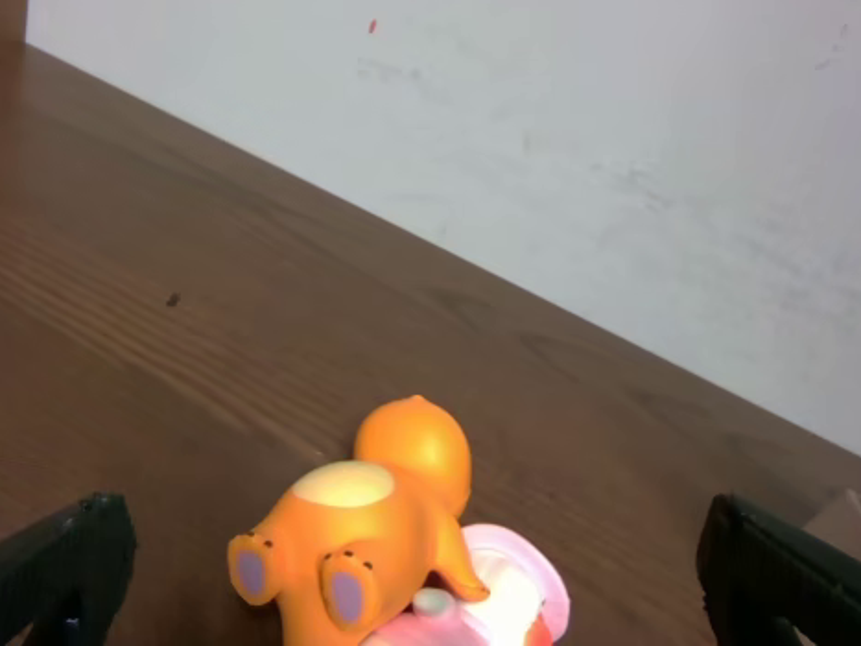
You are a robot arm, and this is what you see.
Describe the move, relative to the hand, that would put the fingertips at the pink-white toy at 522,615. Right: 4.6 centimeters, down: 13.8 centimeters and forward: 8.9 centimeters
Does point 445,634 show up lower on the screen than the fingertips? Yes
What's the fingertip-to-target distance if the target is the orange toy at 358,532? 12.6 centimeters
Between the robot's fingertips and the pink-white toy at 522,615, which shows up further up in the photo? The robot's fingertips
